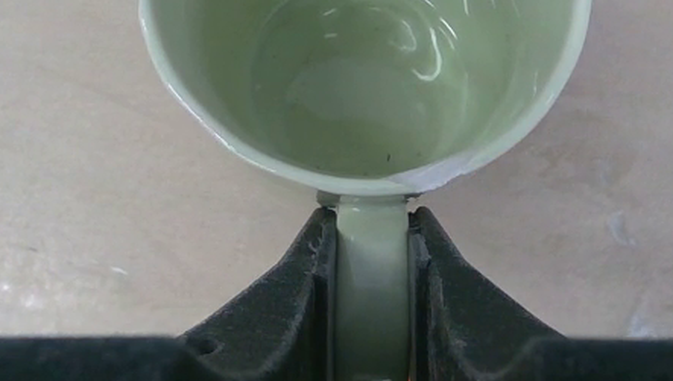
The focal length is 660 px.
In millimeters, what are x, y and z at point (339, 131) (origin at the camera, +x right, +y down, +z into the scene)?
(1, -18, 194)

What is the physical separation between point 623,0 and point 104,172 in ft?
0.694

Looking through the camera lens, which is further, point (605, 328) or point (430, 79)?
point (605, 328)

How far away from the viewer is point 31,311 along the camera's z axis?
0.784 ft

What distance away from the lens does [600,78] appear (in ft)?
0.824

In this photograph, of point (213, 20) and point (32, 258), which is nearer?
point (213, 20)

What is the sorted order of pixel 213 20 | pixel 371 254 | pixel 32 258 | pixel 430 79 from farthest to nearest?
pixel 32 258
pixel 430 79
pixel 213 20
pixel 371 254

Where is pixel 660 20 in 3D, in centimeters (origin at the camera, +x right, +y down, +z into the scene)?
(13.1, -6.9, 25.4)

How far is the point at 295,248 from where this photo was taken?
119 mm

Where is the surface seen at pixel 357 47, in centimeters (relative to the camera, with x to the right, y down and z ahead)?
(0.7, -4.2, 19.3)

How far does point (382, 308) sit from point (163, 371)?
0.266 ft

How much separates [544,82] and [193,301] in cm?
16.0

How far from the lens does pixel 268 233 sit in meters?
0.243

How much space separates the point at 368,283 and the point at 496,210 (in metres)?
0.141

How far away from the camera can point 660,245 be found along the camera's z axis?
24.6cm

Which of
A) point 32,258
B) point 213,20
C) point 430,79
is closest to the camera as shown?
point 213,20

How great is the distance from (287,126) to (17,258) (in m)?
0.117

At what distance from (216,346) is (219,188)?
171 millimetres

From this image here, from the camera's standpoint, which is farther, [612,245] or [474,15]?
[612,245]

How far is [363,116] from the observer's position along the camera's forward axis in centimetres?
19.5

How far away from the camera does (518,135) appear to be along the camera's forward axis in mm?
120

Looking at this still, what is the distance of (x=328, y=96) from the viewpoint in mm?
195

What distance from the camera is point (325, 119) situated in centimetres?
19.4
